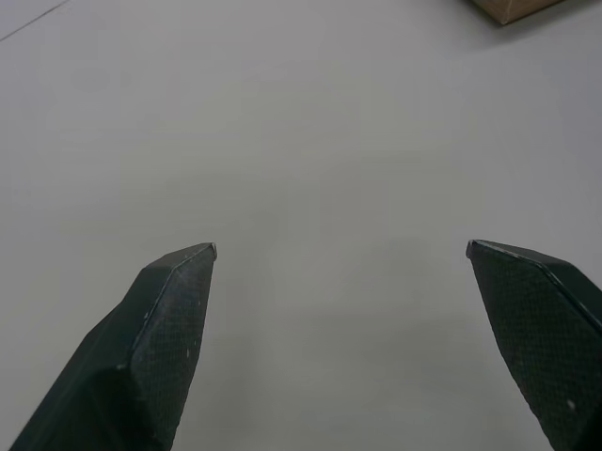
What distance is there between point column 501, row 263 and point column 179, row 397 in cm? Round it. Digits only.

8

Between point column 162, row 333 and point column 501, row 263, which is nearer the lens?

point column 162, row 333

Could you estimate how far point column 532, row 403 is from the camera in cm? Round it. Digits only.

7

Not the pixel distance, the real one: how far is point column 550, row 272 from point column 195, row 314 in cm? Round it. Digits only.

7

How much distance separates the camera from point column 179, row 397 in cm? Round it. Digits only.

7

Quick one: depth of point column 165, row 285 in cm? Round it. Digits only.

7

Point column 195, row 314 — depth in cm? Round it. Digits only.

8

